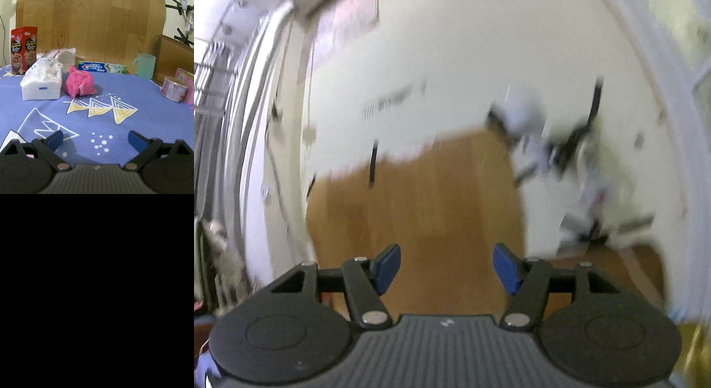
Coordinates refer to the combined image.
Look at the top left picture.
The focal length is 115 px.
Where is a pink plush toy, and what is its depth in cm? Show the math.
Location: (79, 84)
Edge pixels: (65, 83), (92, 77)
Apparent size = sqrt((92 - 65)**2 + (83 - 77)**2) = 28 px
Actual size ~ 5.8 cm
Distance from the camera = focal length * actual size / apparent size = 115 * 5.8 / 28 = 23.8 cm
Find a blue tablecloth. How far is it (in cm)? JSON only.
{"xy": [148, 127], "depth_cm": 17.9}
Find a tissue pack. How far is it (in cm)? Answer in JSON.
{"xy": [42, 83], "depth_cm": 19.7}
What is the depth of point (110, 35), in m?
0.440
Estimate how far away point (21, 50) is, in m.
0.307
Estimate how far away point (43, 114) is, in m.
0.178
